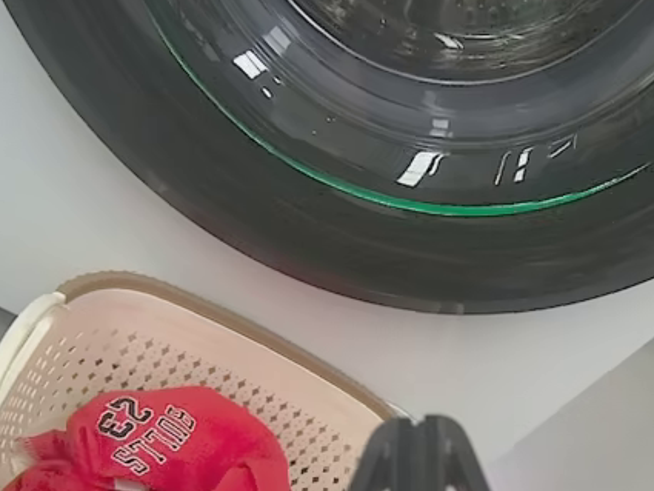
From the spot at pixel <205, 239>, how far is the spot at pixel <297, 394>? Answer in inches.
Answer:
~5.5 in
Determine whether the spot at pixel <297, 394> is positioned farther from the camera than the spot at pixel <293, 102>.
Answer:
yes
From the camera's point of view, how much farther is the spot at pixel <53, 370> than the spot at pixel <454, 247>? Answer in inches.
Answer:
Estimated 3.2 in.
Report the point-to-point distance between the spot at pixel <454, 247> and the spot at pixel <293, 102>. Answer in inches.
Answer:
Approximately 5.0 in.
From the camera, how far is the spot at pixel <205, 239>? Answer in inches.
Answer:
Its depth is about 20.9 in.
